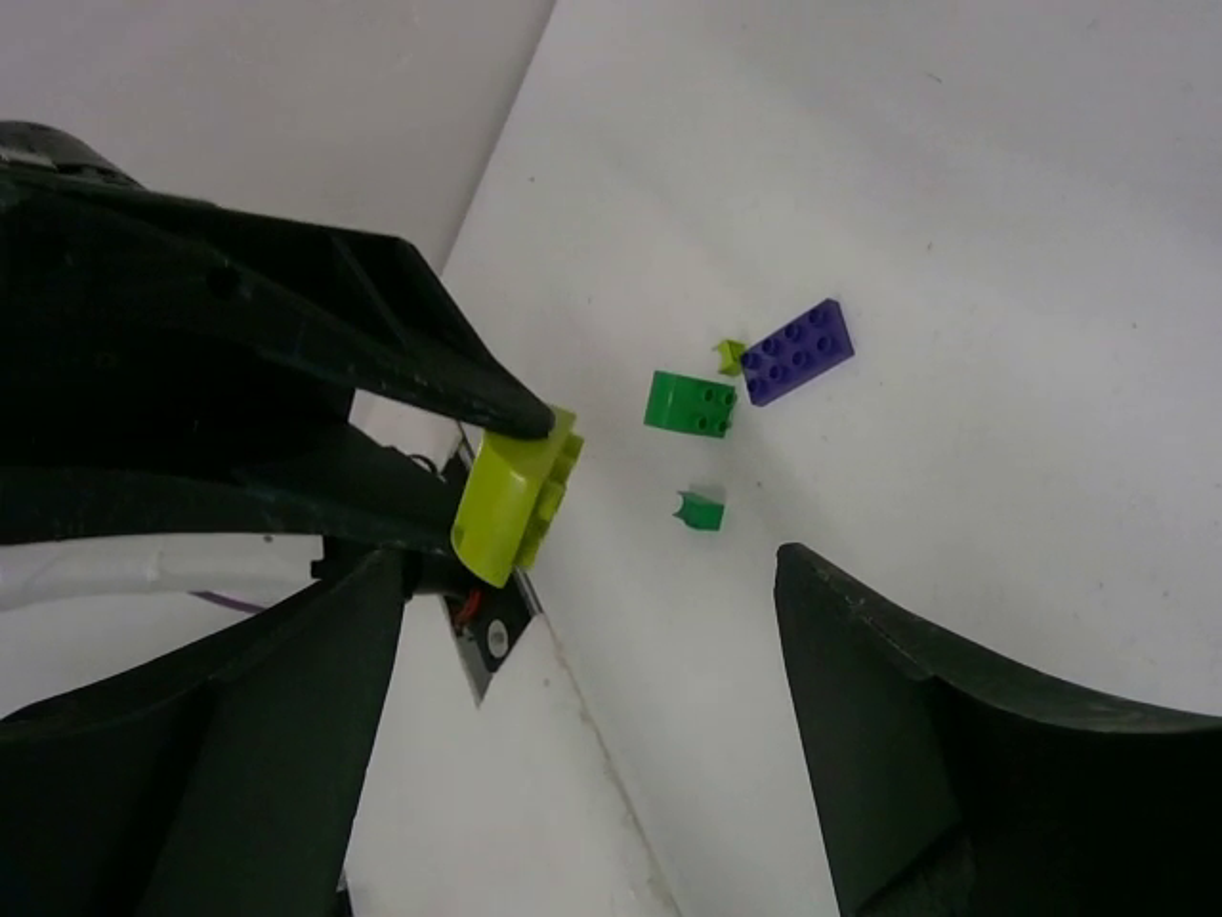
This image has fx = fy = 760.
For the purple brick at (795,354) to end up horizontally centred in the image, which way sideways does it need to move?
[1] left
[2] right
1
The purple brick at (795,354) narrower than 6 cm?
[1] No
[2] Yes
2
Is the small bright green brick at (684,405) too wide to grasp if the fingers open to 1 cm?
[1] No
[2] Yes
2
